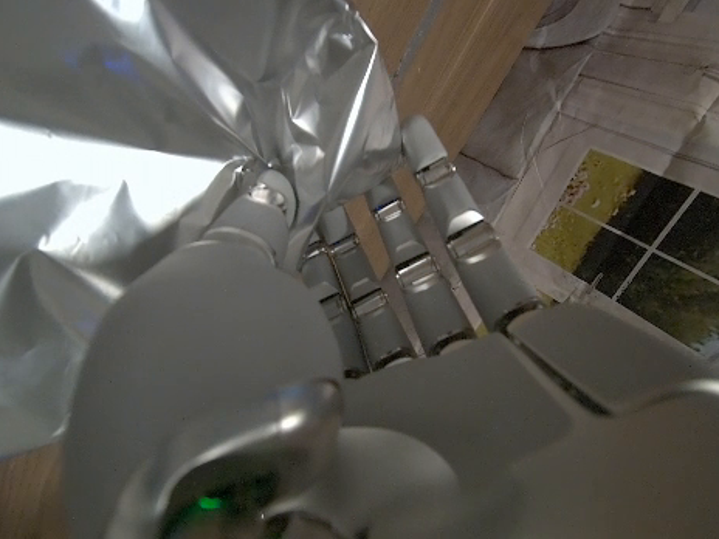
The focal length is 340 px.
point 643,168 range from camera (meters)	0.44
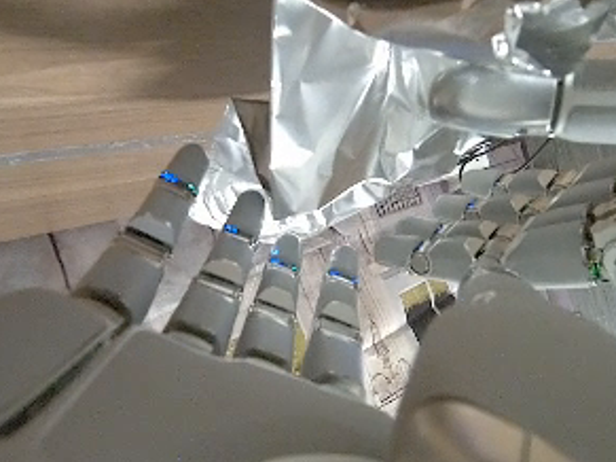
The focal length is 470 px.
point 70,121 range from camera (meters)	0.25
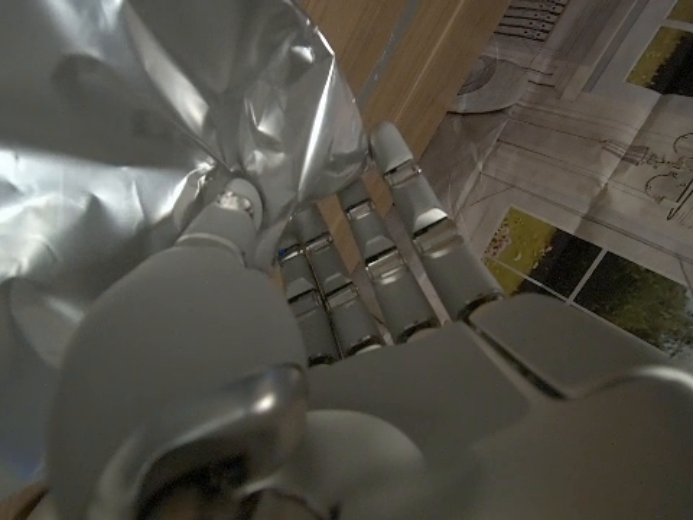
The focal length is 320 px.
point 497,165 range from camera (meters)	0.51
